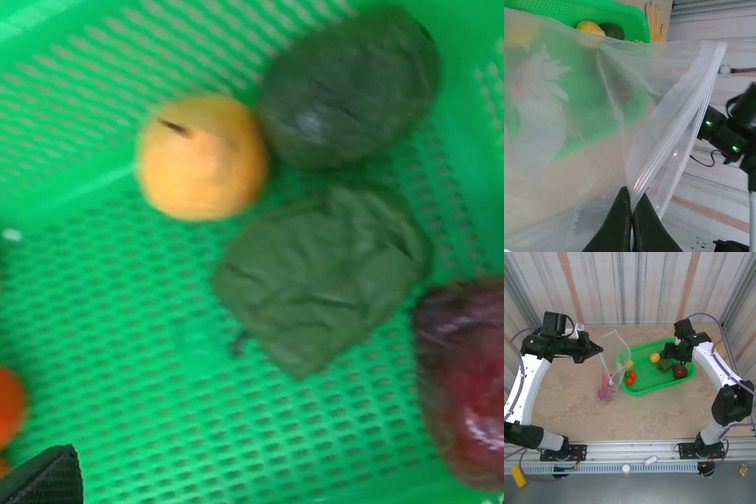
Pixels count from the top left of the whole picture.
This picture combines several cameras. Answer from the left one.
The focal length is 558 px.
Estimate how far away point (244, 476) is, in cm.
26.8
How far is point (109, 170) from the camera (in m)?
0.27
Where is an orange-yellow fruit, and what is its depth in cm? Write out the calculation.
Pixel: (200, 154)
Edge pixels: (136, 157), (269, 157)
Apparent size = 269 − 136 = 133 px
True size ≈ 5.4 cm
Depth = focal length × true size / apparent size = 558 × 5.4 / 133 = 22.7 cm
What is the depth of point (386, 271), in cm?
20.4
